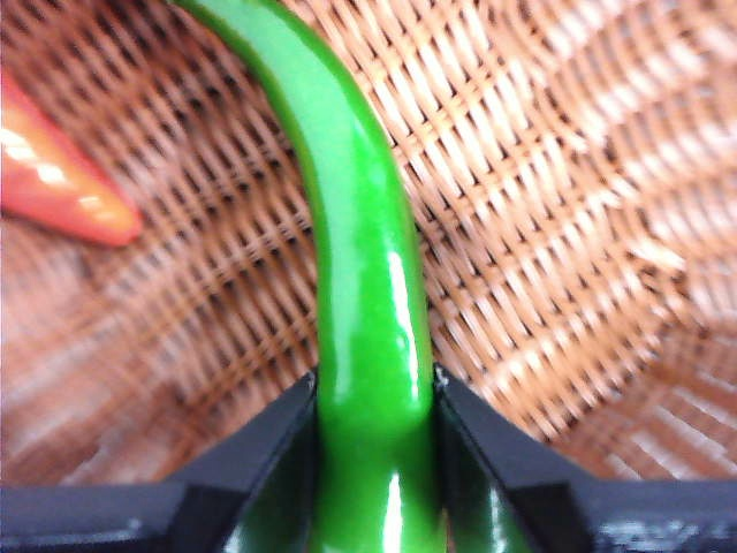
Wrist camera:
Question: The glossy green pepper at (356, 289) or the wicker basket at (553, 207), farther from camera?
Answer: wicker basket

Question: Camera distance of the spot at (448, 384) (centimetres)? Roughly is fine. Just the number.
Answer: 10

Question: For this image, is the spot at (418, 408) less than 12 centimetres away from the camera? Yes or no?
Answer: yes

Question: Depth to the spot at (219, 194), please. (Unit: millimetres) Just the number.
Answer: 152

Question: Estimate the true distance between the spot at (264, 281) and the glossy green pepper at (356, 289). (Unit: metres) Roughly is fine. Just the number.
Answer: 0.06

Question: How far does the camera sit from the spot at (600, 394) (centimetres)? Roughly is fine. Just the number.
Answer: 16

